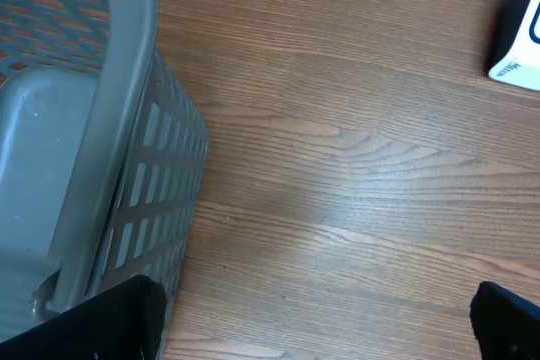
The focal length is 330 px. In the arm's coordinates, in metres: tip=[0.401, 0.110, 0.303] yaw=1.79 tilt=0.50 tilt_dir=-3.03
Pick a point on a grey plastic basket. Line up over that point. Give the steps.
Grey plastic basket: pixel (100, 128)
Where the gripper would land: (298, 219)
Error right in the image ≈ -0.075 m
Error up in the image ≈ 0.053 m
Image right, in the arm's axes = (cos(yaw), sin(yaw)) = (cos(1.79), sin(1.79)) = (-0.217, 0.976)
Image up, in the arm's axes = (-sin(yaw), cos(yaw)) = (-0.976, -0.217)
Move = error right * image right + error up * image up = -0.075 * (-0.217, 0.976) + 0.053 * (-0.976, -0.217) = (-0.035, -0.085) m
New position = tip + move = (0.401, 0.110) + (-0.035, -0.085) = (0.366, 0.025) m
Length of the move = sqrt((-0.035)^2 + (-0.085)^2) = 0.092 m
Lined up before moving (within 0.02 m)? 0.092 >= 0.02, so no
